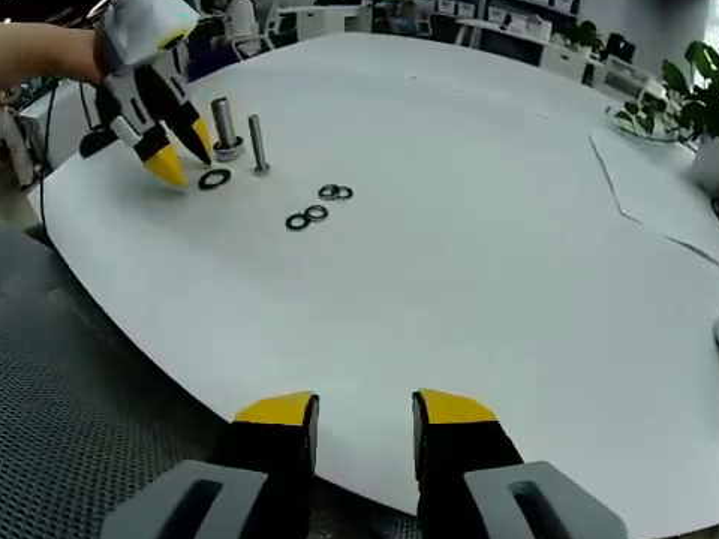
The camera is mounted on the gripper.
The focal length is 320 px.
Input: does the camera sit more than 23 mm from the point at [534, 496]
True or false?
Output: True
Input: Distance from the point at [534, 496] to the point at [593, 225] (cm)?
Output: 28.4 cm
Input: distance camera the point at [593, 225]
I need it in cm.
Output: 24.3 cm
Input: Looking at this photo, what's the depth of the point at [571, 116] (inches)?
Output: 17.9 in
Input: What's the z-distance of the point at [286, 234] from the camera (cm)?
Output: 22.9 cm
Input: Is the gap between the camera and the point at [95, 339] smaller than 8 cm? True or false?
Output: False
